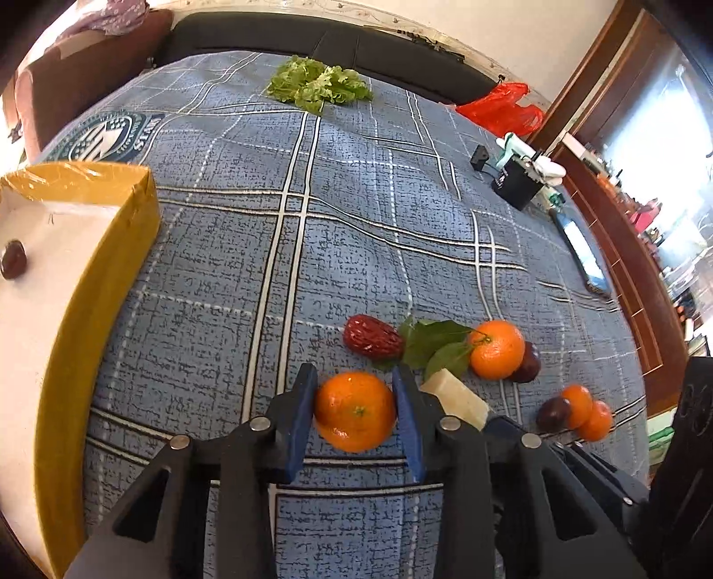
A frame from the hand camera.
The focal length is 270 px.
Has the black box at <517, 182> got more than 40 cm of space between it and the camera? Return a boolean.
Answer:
false
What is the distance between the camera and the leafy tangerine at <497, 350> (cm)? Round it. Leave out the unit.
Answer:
14
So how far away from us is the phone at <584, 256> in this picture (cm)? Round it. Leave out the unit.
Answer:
30
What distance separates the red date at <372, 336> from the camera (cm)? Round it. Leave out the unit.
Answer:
13
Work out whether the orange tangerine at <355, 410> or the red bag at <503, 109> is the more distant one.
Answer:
red bag
